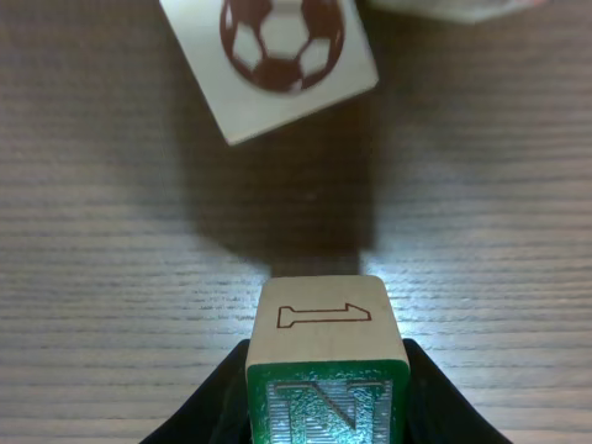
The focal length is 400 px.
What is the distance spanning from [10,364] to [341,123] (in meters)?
0.13

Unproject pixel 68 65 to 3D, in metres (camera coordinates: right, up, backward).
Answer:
(-0.055, 0.038, -0.100)

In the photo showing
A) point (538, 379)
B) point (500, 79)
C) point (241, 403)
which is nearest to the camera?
point (241, 403)

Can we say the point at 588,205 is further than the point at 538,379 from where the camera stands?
No

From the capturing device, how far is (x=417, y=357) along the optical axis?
0.08m

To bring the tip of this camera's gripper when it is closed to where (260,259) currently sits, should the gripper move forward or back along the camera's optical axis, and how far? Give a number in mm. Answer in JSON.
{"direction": "forward", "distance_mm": 22}

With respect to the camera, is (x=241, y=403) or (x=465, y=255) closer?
(x=241, y=403)

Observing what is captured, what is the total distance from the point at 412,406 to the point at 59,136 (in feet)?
0.34

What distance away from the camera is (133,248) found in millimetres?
117

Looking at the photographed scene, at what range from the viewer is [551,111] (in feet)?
0.33

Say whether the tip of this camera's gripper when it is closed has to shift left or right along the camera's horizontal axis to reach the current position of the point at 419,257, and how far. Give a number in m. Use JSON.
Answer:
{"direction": "right", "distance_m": 0.032}

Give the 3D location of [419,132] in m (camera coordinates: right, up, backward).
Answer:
(0.033, 0.023, -0.103)

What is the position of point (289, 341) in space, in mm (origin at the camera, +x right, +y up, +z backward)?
(-1, -22, -76)

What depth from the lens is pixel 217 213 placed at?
11.3 centimetres

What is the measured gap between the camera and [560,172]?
0.347 ft

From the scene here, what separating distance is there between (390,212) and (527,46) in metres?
0.05

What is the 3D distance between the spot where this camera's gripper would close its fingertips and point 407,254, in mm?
42

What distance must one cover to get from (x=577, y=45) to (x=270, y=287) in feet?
0.32

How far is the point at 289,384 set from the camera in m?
0.07

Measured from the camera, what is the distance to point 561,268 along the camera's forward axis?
116mm

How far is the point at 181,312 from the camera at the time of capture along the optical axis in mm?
124

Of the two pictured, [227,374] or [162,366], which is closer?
[227,374]

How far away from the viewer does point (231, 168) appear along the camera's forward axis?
0.355 feet

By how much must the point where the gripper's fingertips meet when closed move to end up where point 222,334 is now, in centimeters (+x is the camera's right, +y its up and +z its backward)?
(-2.8, -0.1, -3.1)

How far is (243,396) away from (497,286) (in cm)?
8.4

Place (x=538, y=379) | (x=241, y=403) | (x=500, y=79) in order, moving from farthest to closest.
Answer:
(x=538, y=379) → (x=500, y=79) → (x=241, y=403)
